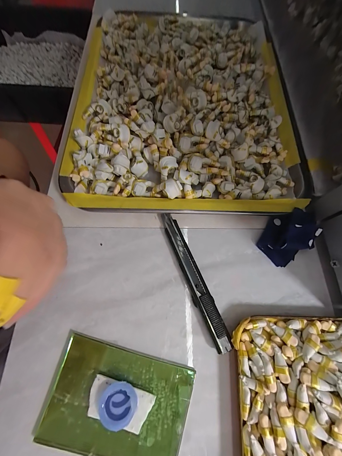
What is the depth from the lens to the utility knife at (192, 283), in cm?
17.7
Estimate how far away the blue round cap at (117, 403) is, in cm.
13.8
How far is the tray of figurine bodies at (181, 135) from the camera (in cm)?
24.2
